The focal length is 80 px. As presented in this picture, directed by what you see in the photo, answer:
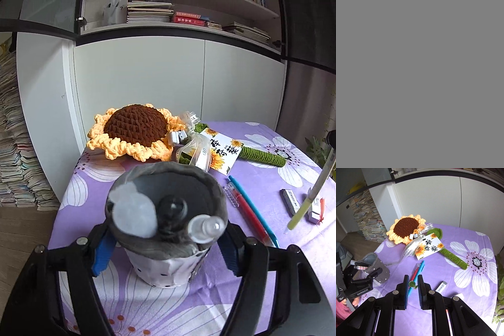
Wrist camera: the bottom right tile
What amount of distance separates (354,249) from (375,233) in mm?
834

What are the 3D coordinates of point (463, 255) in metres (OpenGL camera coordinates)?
(0.171, -0.011, -0.283)

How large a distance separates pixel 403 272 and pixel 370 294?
0.513ft

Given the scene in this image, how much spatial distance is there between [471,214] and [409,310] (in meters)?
0.69

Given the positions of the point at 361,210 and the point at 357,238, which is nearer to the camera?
the point at 361,210

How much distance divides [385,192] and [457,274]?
75.5 centimetres

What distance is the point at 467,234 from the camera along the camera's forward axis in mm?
358

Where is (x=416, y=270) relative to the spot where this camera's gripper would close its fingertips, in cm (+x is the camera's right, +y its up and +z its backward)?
(-0.3, -2.0, -14.4)

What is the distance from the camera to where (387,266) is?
30.5 cm

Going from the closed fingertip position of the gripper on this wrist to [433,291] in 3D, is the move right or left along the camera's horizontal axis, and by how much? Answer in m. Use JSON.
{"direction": "right", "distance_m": 0.026}

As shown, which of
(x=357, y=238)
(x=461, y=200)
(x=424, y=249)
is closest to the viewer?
(x=424, y=249)

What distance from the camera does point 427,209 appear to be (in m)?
0.60

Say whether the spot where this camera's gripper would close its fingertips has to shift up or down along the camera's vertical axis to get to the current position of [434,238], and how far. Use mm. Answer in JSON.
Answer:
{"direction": "up", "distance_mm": 99}

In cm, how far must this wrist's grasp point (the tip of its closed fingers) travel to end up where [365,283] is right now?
13.6

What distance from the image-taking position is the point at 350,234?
87.78 inches

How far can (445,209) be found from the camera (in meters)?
0.54

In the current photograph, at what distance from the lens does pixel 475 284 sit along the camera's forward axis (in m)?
0.20

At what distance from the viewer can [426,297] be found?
71mm

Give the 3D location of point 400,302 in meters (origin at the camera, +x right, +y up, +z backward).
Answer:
(-0.018, -0.049, -0.066)

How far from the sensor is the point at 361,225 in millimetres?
1162

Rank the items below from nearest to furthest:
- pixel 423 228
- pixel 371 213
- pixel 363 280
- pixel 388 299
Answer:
pixel 388 299 → pixel 363 280 → pixel 423 228 → pixel 371 213

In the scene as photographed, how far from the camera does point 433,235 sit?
1.072ft

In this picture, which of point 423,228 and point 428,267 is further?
point 423,228

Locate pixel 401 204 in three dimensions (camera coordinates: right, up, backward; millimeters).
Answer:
(-156, 437, -626)

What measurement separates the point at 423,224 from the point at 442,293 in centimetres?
29.3

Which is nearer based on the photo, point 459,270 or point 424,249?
point 459,270

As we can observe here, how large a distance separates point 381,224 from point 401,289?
110.9cm
